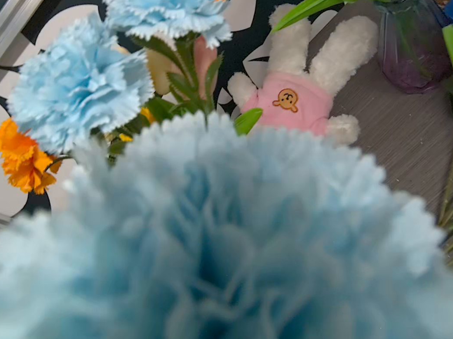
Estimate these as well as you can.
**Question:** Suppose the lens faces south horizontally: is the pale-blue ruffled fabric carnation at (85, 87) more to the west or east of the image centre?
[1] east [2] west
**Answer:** [1]

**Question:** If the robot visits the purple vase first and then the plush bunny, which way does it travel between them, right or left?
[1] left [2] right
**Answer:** [1]

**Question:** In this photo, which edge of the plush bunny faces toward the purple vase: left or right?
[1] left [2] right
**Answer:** [2]

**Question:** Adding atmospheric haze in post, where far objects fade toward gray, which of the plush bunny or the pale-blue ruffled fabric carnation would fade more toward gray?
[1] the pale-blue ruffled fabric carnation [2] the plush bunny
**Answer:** [2]

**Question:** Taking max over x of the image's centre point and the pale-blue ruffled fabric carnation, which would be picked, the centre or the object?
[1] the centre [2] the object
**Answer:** [1]

